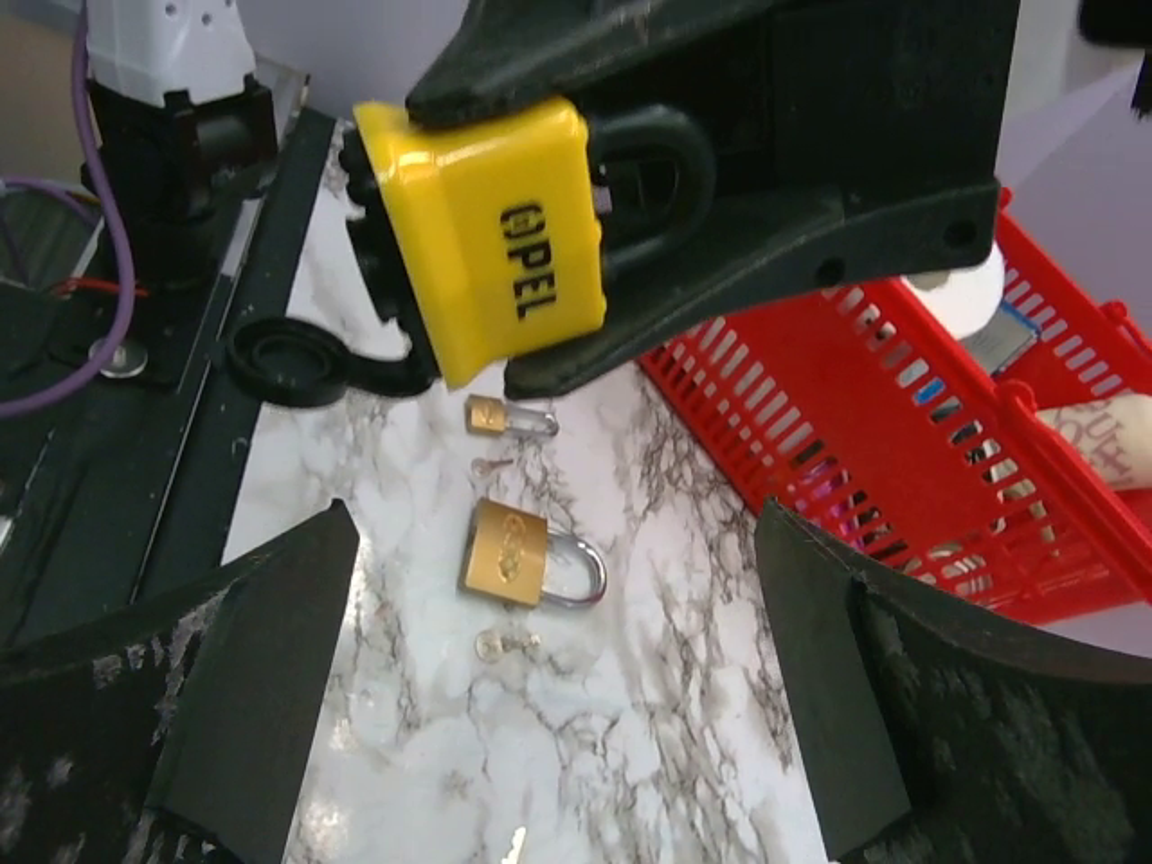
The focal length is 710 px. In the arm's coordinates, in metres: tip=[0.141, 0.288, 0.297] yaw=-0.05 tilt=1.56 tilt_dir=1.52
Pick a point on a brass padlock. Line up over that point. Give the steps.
Brass padlock: pixel (506, 553)
Spot straight below the gripper: (291, 800)
Gap right in the image ≈ 0.095 m
Gap up in the image ≈ 0.152 m
Image right, in the arm's axes = (cos(yaw), sin(yaw)) = (cos(-0.05), sin(-0.05)) = (0.999, -0.050)
Image up, in the arm's axes = (-sin(yaw), cos(yaw)) = (0.050, 0.999)
Move = gap right · image right + gap up · image up = 0.095 · (0.999, -0.050) + 0.152 · (0.050, 0.999) = (0.103, 0.147) m
Goal = tip + move = (0.141, 0.288) + (0.103, 0.147) = (0.244, 0.435) m
Distance to move = √(0.103² + 0.147²) = 0.179 m
Lined up before the move (within 0.02 m)? 0.179 ≥ 0.02, so no
